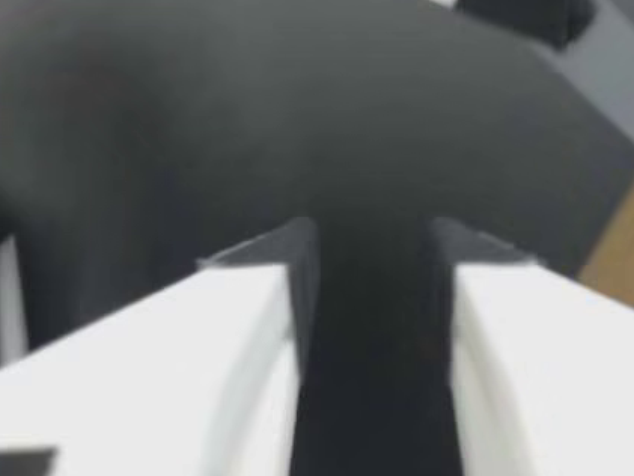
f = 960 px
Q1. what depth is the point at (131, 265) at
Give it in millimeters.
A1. roughly 379 millimeters

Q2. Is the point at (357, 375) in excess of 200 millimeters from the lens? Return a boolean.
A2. true

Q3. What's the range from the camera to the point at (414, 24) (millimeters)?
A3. roughly 418 millimeters

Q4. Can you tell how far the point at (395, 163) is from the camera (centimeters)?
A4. roughly 39.3 centimeters

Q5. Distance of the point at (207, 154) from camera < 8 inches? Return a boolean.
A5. false

